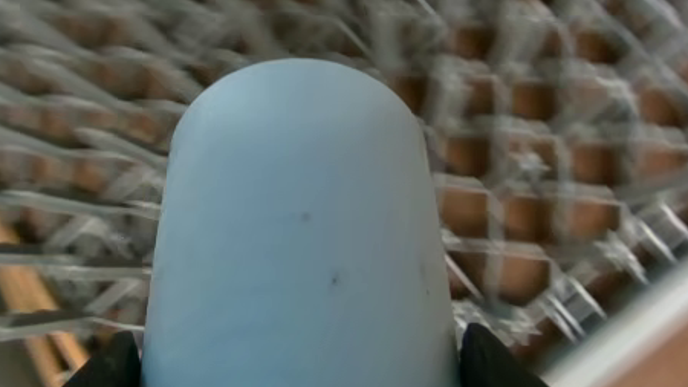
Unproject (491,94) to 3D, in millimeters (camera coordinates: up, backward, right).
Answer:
(62, -315, 91)

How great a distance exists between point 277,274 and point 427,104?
0.255m

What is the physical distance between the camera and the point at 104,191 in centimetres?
33.7

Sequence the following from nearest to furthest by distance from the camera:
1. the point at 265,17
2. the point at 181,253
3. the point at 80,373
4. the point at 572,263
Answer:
1. the point at 80,373
2. the point at 181,253
3. the point at 572,263
4. the point at 265,17

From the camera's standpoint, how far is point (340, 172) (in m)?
0.098

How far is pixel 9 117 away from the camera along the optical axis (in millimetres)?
357

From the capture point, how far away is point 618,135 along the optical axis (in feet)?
1.019

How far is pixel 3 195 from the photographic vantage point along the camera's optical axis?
33.7 cm

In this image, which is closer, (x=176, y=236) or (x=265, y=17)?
(x=176, y=236)

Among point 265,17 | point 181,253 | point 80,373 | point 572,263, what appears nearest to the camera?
point 80,373

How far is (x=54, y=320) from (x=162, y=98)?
0.160 metres

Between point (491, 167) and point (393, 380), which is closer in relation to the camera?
point (393, 380)

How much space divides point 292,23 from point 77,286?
9.17 inches

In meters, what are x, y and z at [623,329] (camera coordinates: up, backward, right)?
(-0.075, -0.283, 0.153)

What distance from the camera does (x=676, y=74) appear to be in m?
0.309

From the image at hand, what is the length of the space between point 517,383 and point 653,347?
279mm

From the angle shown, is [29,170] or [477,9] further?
[29,170]

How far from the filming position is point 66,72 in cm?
35.2

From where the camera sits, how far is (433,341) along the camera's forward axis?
9.1 centimetres

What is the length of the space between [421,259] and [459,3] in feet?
0.867

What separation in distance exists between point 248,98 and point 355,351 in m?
0.058

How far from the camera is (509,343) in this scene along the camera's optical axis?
0.986ft

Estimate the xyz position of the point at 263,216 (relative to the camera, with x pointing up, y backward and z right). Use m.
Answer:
(-0.004, -0.090, -0.015)
